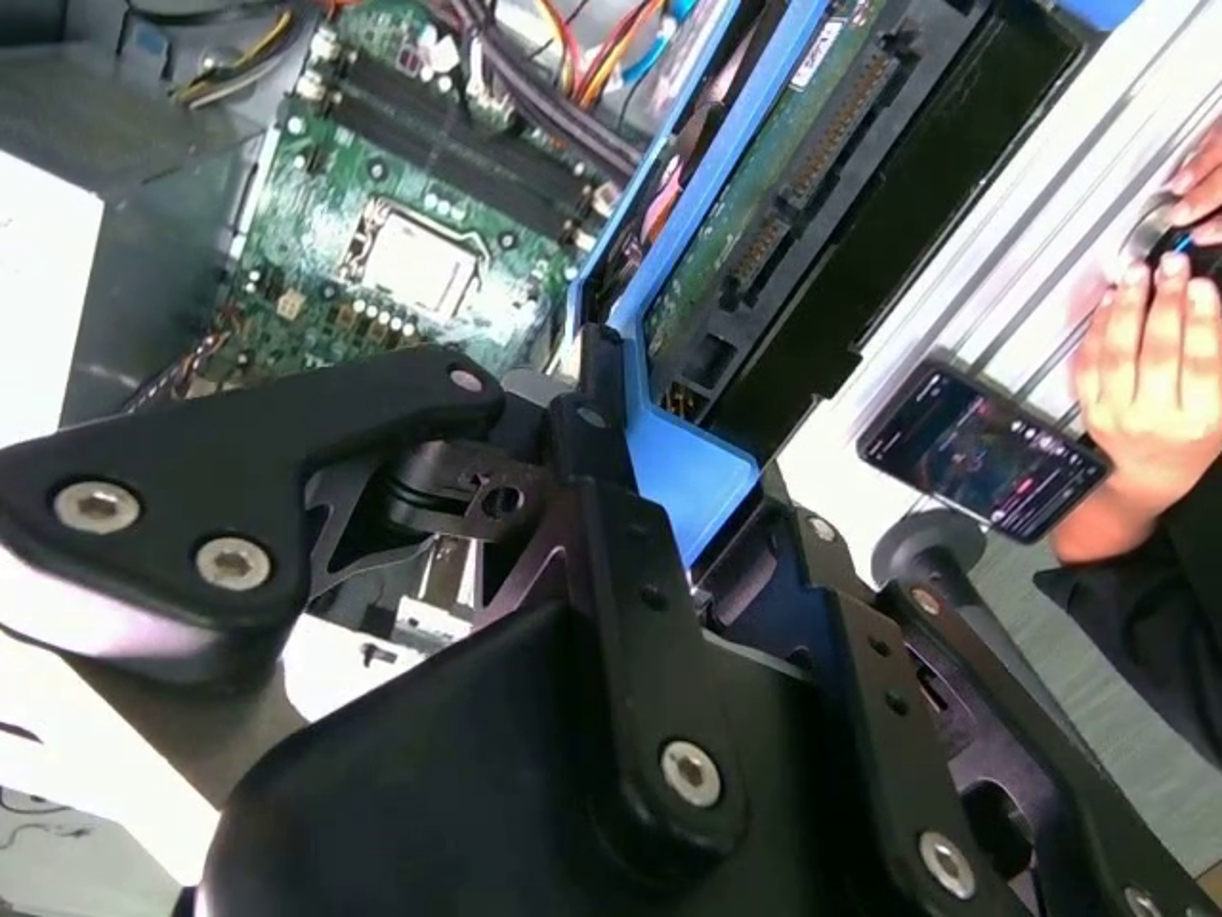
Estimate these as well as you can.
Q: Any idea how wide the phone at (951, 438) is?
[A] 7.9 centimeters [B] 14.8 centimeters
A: A
